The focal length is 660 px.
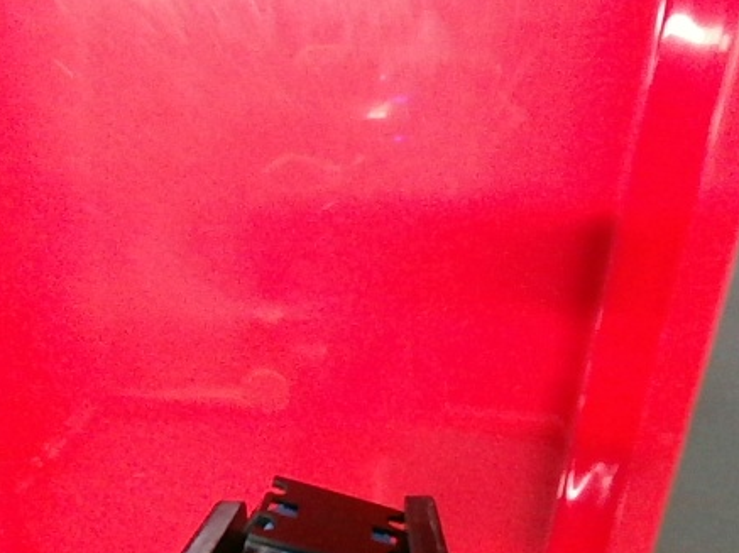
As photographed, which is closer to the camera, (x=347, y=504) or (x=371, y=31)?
(x=347, y=504)

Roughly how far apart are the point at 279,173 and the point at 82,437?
122 millimetres

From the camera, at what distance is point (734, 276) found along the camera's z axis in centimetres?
20.5

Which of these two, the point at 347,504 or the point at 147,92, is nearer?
the point at 347,504

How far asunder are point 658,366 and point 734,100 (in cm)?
7.5

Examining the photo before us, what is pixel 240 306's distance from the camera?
216 millimetres

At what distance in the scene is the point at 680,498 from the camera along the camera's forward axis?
22.8 centimetres

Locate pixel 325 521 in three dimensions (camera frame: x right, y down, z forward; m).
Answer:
(-0.010, 0.054, 0.142)

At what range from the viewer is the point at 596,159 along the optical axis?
196mm

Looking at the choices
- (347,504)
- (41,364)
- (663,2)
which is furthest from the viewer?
(41,364)

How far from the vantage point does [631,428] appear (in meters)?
0.200

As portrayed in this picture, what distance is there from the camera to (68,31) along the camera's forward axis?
19.5cm

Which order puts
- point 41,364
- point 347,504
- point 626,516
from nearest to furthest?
point 347,504
point 626,516
point 41,364

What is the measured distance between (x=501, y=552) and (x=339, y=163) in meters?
0.153

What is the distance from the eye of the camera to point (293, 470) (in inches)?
9.16

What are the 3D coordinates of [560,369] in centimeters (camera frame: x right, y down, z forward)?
(6.3, 3.1, 21.6)

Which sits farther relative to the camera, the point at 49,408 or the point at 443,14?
the point at 49,408

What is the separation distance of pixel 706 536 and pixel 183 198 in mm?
218

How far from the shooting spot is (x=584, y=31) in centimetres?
18.6

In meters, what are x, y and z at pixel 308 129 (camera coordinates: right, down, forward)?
(-0.018, -0.044, 0.199)

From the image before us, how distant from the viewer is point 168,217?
209 mm

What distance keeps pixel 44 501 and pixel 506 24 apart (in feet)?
0.761

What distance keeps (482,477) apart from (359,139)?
12.4 centimetres
